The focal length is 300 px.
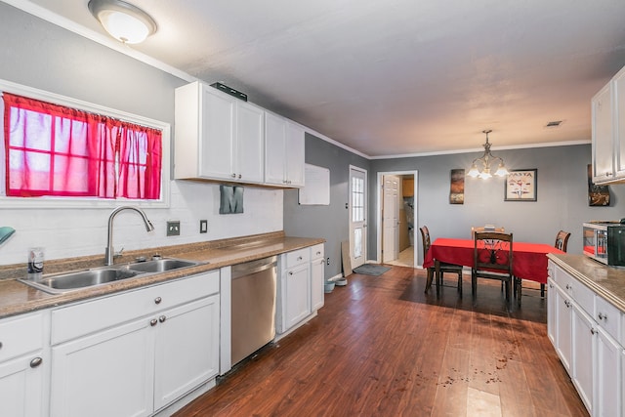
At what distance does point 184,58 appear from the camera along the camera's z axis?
2.29 metres

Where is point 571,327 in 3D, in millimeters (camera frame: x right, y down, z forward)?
(1757, 807, 2023)

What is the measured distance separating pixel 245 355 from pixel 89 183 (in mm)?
1665

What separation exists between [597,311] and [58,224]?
3093mm

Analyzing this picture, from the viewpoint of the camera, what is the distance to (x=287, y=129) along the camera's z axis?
3221 millimetres

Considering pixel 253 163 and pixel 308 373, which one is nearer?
pixel 308 373

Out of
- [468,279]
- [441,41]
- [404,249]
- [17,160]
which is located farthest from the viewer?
[404,249]

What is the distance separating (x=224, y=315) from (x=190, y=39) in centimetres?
193

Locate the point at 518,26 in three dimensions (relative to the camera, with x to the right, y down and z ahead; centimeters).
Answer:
(128, -113, 185)

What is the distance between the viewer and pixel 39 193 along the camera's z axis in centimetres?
171

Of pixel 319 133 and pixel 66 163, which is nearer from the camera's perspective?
pixel 66 163

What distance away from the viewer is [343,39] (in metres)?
2.01

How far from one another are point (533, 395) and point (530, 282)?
11.6 ft

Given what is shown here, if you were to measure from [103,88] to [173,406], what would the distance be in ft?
6.93

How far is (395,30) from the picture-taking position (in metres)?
1.90

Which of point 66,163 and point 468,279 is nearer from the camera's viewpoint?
point 66,163

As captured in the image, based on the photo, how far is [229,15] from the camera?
1.77 meters

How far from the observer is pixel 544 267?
3471 millimetres

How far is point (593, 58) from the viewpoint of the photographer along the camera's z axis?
223 cm

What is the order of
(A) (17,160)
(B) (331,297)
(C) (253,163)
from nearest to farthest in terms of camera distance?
(A) (17,160)
(C) (253,163)
(B) (331,297)

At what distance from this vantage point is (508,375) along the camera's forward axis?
2279mm

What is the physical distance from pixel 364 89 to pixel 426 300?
9.42ft

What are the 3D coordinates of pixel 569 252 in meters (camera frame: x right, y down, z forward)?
(4.17, 0.71, 4.84)
